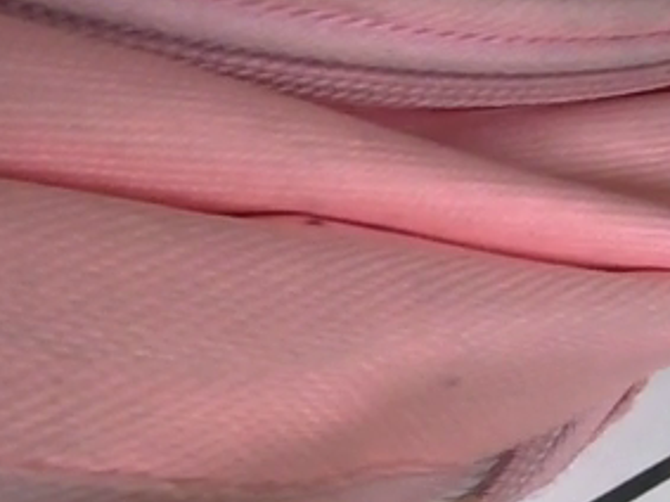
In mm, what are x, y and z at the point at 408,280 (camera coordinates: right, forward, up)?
(6, 81, -3)

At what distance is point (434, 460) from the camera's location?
8.5 cm

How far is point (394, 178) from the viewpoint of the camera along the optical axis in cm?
8.5

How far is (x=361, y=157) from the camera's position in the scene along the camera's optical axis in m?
0.085

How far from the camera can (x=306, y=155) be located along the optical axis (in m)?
0.084

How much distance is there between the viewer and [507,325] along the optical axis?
0.273ft

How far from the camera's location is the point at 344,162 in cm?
8.4

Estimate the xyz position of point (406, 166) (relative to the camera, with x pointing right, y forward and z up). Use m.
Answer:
(0.007, 0.086, 0.008)

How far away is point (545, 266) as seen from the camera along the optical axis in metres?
0.087

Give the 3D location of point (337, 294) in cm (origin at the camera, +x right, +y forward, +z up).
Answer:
(0.0, 7.9, -0.4)

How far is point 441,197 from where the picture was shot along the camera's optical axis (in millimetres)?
86

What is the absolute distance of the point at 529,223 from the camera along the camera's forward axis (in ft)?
0.288
